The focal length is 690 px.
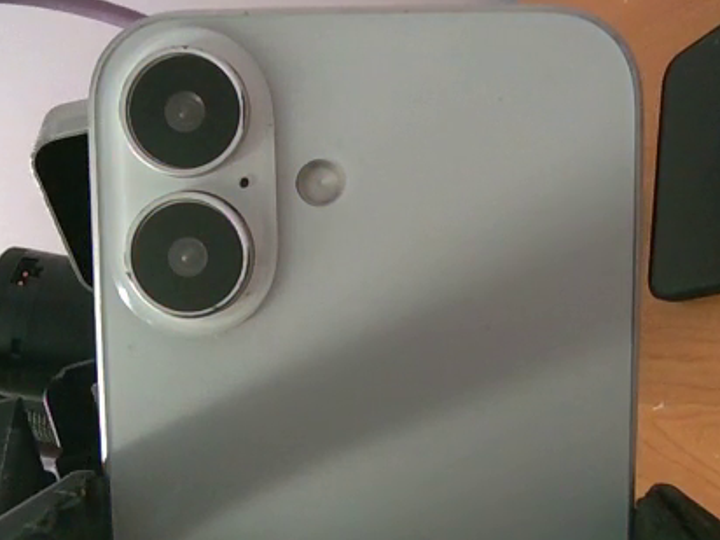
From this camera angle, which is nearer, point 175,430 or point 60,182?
point 175,430

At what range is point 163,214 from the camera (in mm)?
80

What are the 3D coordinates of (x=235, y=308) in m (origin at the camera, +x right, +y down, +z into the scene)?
(-0.015, 0.005, 0.082)

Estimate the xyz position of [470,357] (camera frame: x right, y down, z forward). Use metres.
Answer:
(0.014, 0.011, 0.086)

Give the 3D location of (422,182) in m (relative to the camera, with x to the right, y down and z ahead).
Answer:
(0.008, -0.011, 0.085)

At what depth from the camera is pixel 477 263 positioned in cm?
8.5

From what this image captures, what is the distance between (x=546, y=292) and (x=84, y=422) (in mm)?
139

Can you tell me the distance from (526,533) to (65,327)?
0.193 meters

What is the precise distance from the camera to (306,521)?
0.280 ft

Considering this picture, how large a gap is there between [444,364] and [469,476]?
0.015 metres

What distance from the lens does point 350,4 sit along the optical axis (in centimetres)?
78.6

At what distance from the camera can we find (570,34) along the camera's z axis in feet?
0.278

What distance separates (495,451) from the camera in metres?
0.087

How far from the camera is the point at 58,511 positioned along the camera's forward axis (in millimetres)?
80

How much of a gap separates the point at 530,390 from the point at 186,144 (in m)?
0.052

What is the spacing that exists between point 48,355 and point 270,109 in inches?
7.37

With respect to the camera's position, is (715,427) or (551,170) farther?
(715,427)

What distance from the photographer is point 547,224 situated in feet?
0.280

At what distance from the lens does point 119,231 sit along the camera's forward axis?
0.081m

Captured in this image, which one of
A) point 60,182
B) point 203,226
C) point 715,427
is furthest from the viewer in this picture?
point 715,427

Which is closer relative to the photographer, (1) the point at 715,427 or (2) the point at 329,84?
(2) the point at 329,84

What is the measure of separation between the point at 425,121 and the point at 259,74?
0.069 ft

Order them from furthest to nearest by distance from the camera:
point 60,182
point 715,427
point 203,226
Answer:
point 715,427, point 60,182, point 203,226
